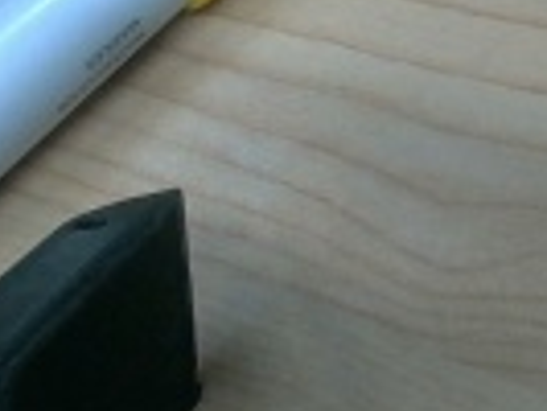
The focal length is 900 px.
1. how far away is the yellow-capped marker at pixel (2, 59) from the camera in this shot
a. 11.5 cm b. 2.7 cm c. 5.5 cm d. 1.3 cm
a
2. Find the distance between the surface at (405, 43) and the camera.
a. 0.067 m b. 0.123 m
b
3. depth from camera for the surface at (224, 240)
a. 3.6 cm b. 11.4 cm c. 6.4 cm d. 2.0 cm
b
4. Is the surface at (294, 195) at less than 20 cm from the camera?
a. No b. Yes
b
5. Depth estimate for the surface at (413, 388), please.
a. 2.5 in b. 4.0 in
b
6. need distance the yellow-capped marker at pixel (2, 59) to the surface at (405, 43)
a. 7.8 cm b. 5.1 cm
b
